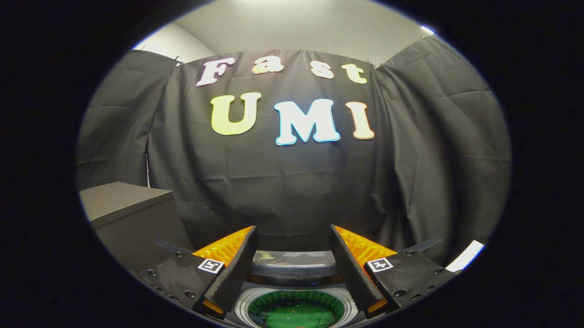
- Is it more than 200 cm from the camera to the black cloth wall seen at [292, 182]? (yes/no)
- no
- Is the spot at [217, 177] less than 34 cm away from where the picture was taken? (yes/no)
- no
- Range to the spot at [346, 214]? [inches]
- 31.2 in
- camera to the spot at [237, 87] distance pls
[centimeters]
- 76.5 cm
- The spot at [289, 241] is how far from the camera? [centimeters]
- 74.9 cm
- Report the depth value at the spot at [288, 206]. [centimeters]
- 75.4 cm
